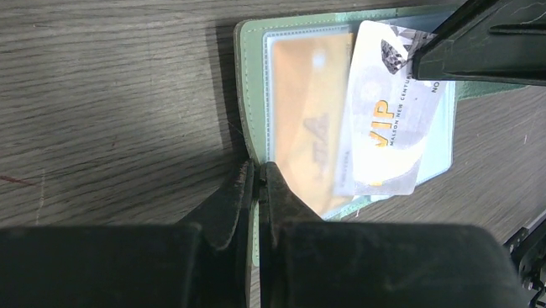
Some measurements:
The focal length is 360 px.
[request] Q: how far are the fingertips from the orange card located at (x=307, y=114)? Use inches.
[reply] It measures 1.3 in.
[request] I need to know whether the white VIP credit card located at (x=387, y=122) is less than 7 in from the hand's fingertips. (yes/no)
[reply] Yes
